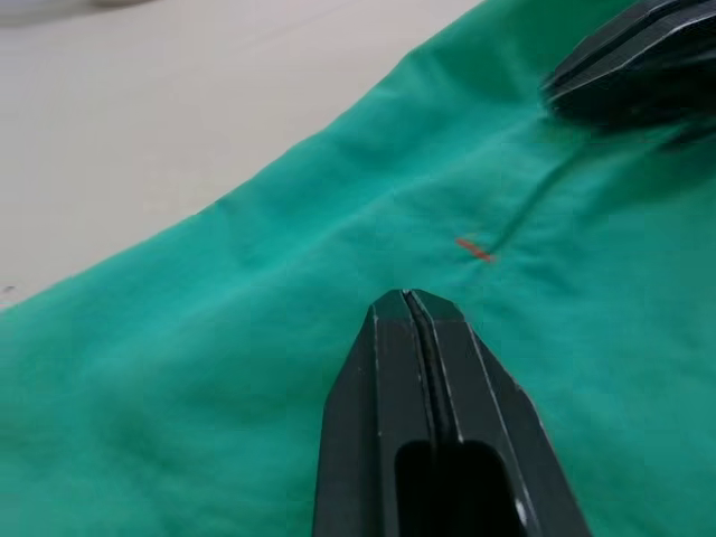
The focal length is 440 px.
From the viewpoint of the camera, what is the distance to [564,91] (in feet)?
0.420

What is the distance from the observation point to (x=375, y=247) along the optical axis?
106 mm

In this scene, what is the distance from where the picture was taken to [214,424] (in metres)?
0.082

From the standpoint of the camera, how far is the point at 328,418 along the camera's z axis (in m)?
0.063

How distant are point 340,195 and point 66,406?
0.264 feet

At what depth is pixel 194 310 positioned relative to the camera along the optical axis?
0.319ft

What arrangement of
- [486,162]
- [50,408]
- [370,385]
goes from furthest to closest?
[486,162] > [50,408] > [370,385]

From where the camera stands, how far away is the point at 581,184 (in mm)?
116

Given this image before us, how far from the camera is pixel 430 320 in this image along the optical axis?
74 mm

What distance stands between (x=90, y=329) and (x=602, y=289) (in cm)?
11.8

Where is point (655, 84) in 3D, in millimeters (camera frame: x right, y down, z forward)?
(83, -51, 121)

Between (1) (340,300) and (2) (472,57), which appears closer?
(1) (340,300)

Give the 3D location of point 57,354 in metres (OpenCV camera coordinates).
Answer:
(-0.066, 0.019, 0.095)

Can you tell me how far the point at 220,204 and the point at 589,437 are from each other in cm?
10.6

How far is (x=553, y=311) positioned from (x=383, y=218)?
0.148 ft

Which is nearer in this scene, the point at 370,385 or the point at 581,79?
the point at 370,385

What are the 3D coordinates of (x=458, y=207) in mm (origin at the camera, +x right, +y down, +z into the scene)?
(26, -15, 113)

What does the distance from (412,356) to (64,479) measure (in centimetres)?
7.0

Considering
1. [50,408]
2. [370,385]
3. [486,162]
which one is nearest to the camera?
[370,385]

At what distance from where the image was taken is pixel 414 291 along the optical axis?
0.085m

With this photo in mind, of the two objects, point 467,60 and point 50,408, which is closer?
point 50,408

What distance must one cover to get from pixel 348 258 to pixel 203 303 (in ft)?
0.113

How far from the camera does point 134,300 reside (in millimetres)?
104
